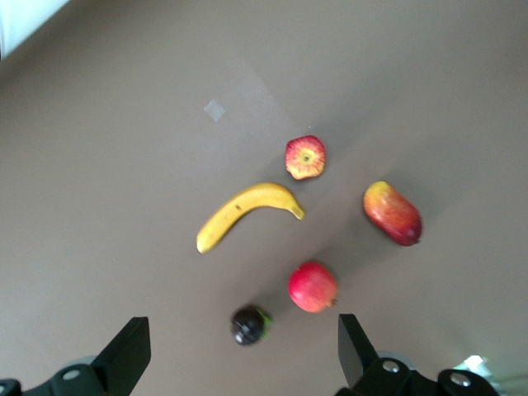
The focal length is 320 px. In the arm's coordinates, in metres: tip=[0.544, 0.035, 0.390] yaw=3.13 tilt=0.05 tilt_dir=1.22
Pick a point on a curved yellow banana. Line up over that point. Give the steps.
Curved yellow banana: at (265, 194)
Where the gripper would land: (264, 207)
Offset right in the picture ≈ 0.003 m
Offset up in the picture ≈ 0.025 m
Picture right, in the arm's axes = (cos(yaw), sin(yaw)) = (cos(3.13), sin(3.13)) = (-1.000, 0.012)
Picture up, in the arm's axes = (-sin(yaw), cos(yaw)) = (-0.012, -1.000)
Move = offset right × picture right + offset up × picture up = 0.003 × (-1.000, 0.012) + 0.025 × (-0.012, -1.000) = (-0.003, -0.025) m
Goal = tip + move = (0.544, 0.035) + (-0.003, -0.025) = (0.541, 0.010) m
Length of the move = √((-0.003)² + (-0.025)²) = 0.025 m
Lined up before the move (within 0.02 m)? 0.025 ≥ 0.02, so no
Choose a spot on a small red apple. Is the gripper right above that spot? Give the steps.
Small red apple: at (305, 150)
Where the gripper would land: (264, 207)
Offset right in the picture ≈ 0.065 m
Offset up in the picture ≈ 0.094 m
Picture right, in the arm's axes = (cos(yaw), sin(yaw)) = (cos(3.13), sin(3.13)) = (-1.000, 0.012)
Picture up, in the arm's axes = (-sin(yaw), cos(yaw)) = (-0.012, -1.000)
Move = offset right × picture right + offset up × picture up = 0.065 × (-1.000, 0.012) + 0.094 × (-0.012, -1.000) = (-0.066, -0.093) m
Goal = tip + move = (0.544, 0.035) + (-0.066, -0.093) = (0.478, -0.058) m
Length of the move = √((-0.066)² + (-0.093)²) = 0.114 m
Lined up (within 0.02 m)? 0.114 ≥ 0.02, so no
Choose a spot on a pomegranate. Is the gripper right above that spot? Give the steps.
Pomegranate: at (312, 286)
Where the gripper would land: (264, 207)
Offset right in the picture ≈ 0.075 m
Offset up in the picture ≈ -0.118 m
Picture right, in the arm's axes = (cos(yaw), sin(yaw)) = (cos(3.13), sin(3.13)) = (-1.000, 0.012)
Picture up, in the arm's axes = (-sin(yaw), cos(yaw)) = (-0.012, -1.000)
Move = offset right × picture right + offset up × picture up = 0.075 × (-1.000, 0.012) + (-0.118) × (-0.012, -1.000) = (-0.074, 0.119) m
Goal = tip + move = (0.544, 0.035) + (-0.074, 0.119) = (0.470, 0.154) m
Length of the move = √((-0.074)² + 0.119²) = 0.140 m
Lined up (within 0.02 m)? 0.140 ≥ 0.02, so no
